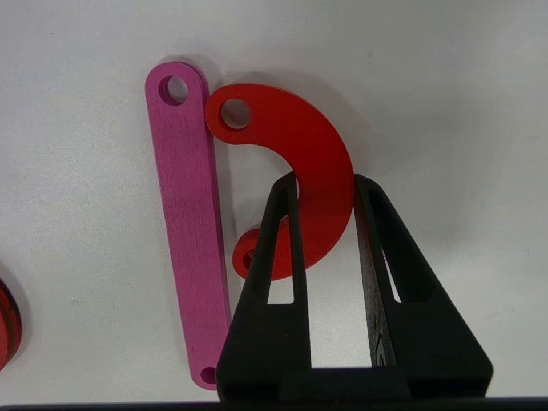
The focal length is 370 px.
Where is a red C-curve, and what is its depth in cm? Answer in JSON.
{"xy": [289, 127], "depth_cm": 11.0}
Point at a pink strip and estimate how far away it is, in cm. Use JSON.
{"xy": [182, 141], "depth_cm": 12.1}
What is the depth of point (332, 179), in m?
0.12
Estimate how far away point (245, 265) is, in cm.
13.6
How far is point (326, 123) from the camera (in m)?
0.11
